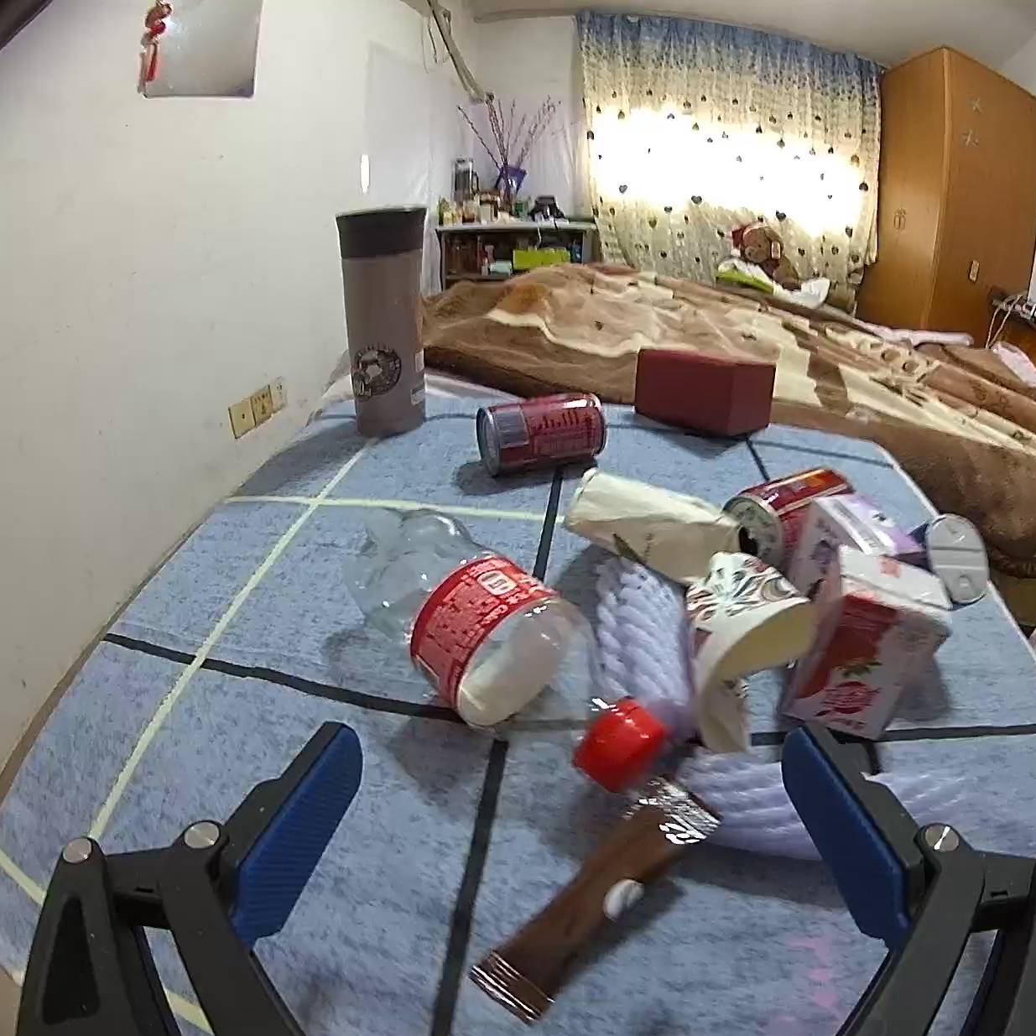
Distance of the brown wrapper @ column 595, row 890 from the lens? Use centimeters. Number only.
12.9
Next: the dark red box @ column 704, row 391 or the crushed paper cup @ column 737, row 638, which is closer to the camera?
crushed paper cup
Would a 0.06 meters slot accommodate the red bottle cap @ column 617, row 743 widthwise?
yes
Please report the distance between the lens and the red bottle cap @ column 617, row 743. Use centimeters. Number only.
15.3
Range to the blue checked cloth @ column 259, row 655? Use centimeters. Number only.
21.7
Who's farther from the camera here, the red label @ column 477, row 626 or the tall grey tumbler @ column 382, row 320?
tall grey tumbler
